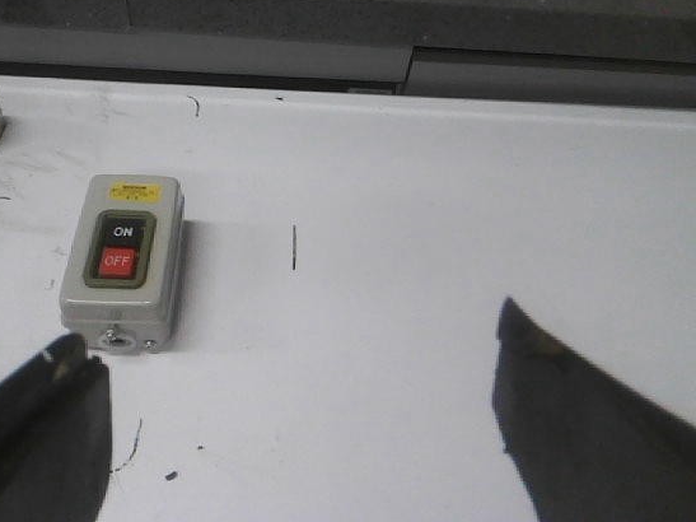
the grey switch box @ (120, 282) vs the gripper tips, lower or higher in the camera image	higher
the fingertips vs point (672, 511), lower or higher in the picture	higher
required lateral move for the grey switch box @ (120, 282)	left
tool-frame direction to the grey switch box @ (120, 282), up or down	down
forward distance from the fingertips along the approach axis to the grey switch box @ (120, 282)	20.1 cm
